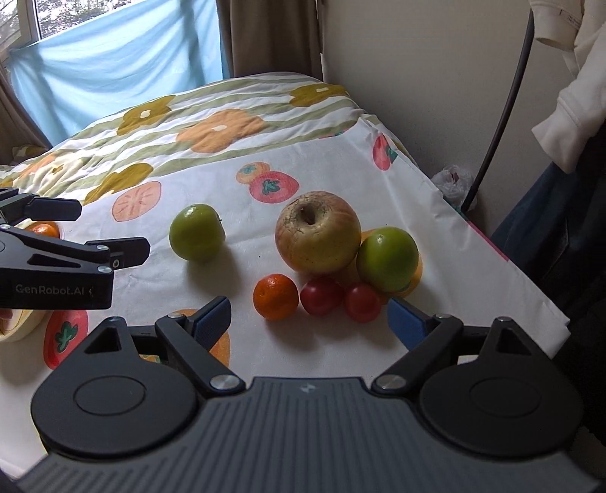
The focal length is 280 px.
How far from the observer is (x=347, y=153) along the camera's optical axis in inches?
15.17

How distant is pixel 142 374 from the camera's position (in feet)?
0.173

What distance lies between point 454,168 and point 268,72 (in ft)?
3.544

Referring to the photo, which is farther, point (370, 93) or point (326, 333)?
point (370, 93)

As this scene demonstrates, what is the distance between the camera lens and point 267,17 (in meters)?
1.110

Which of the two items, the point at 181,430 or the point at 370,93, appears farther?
the point at 370,93

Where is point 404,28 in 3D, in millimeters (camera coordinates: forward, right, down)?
(723, 328, -685)

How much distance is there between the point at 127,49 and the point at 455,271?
169.8 centimetres

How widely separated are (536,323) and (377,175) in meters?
0.257

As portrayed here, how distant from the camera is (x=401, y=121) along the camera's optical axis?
963 millimetres

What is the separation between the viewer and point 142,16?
953 mm

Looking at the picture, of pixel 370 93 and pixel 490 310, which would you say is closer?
pixel 490 310

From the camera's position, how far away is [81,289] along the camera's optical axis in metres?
0.090

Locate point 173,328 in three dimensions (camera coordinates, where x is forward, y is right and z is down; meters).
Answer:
(0.080, -0.043, 0.031)

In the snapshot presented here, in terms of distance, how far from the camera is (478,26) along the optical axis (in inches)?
18.82

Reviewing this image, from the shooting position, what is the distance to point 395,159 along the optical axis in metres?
0.318

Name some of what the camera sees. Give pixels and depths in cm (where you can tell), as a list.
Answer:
- white garment (567, 95)
- plastic bag (452, 182): 75.6 cm
- tomatoes (321, 296): 21.5 cm
- big apple (317, 231): 21.3 cm
- dark pole (507, 110): 38.4 cm

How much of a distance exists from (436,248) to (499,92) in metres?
0.603
